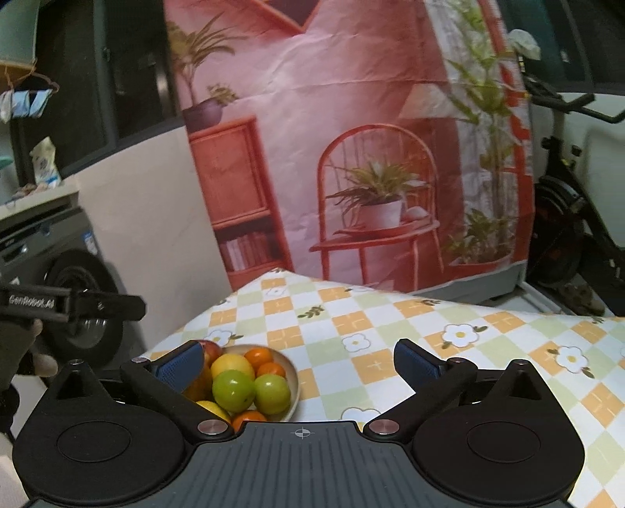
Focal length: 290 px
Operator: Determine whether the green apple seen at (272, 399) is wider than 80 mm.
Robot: no
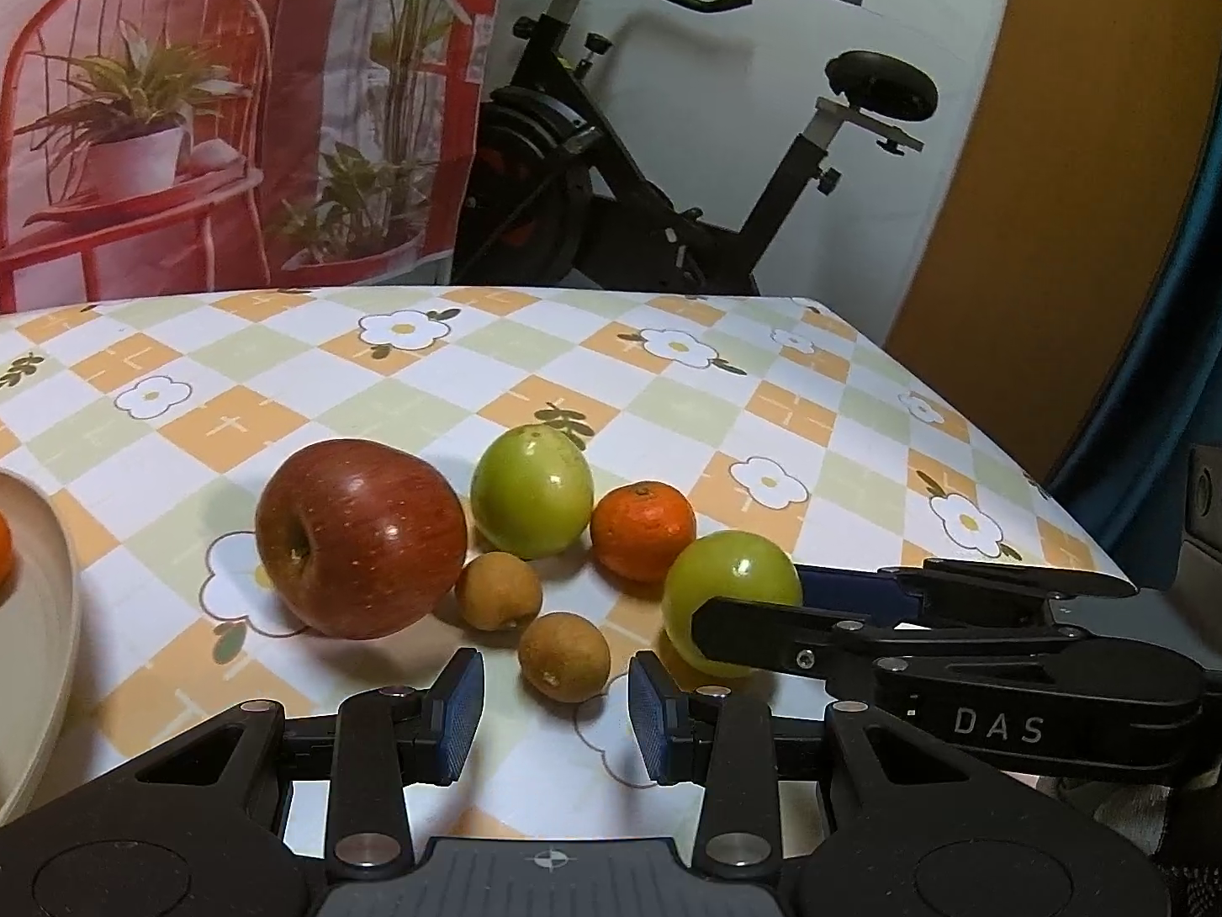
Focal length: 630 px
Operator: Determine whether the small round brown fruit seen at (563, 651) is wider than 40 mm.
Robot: no
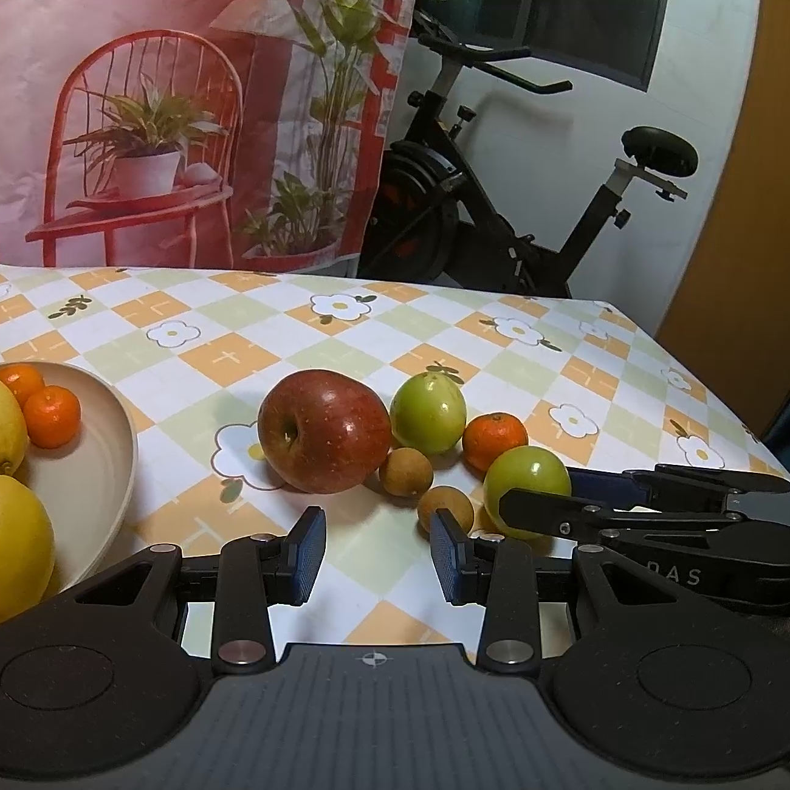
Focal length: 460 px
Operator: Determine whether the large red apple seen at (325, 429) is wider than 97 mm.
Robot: no
